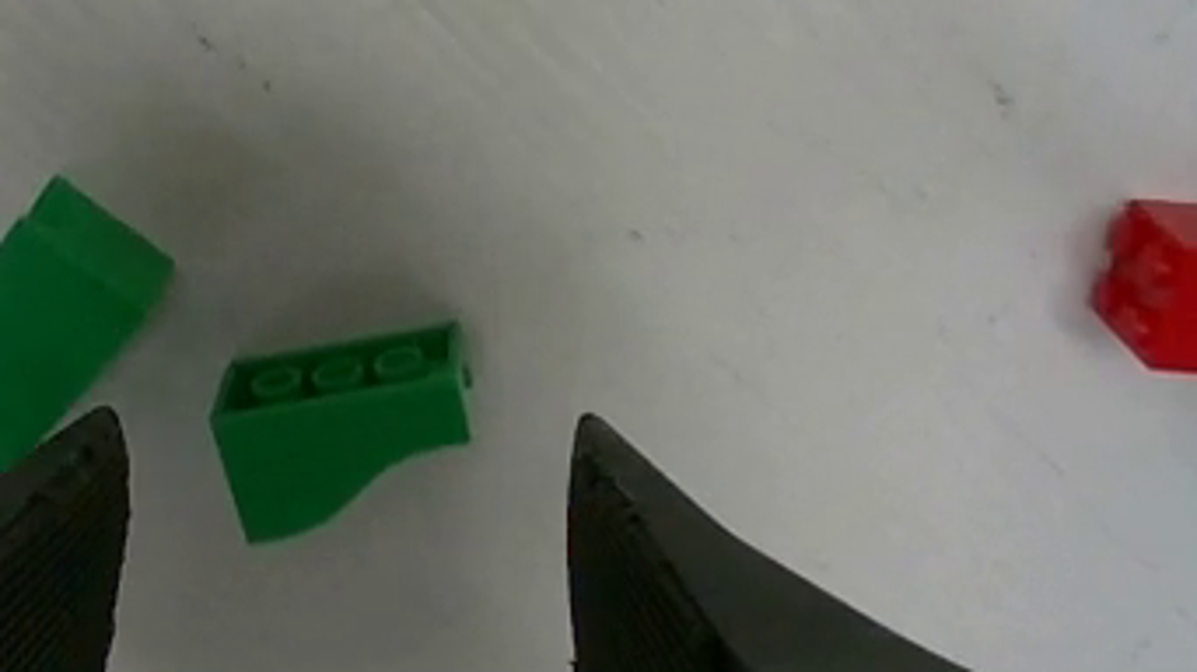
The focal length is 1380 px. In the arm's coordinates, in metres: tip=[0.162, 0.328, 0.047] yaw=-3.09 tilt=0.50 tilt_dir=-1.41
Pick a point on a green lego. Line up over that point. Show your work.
Green lego: pixel (309, 425)
Where the gripper would land: (362, 355)
Offset right in the image: about -0.006 m
Offset up in the image: about -0.007 m
Image right, in the arm's axes = (cos(yaw), sin(yaw)) = (cos(-3.09), sin(-3.09)) = (-0.999, -0.052)
Image up, in the arm's axes = (-sin(yaw), cos(yaw)) = (0.052, -0.999)
Move = offset right * image right + offset up * image up = -0.006 * (-0.999, -0.052) + (-0.007) * (0.052, -0.999) = (0.006, 0.007) m
Goal = tip + move = (0.162, 0.328) + (0.006, 0.007) = (0.168, 0.335) m
Length of the move = sqrt(0.006^2 + 0.007^2) = 0.009 m
Lined up before moving (within 0.02 m)? 0.009 < 0.02, so yes
